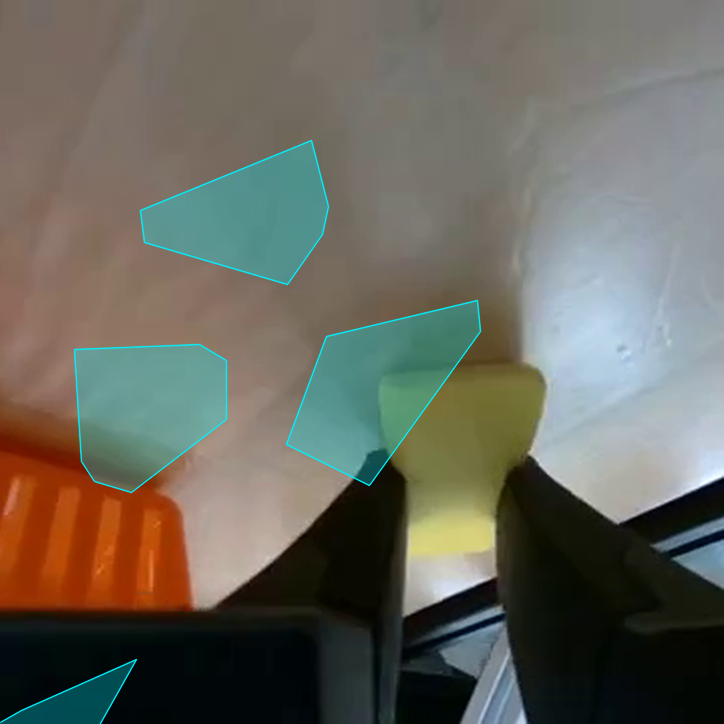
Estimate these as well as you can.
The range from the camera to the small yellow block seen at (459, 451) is four inches.
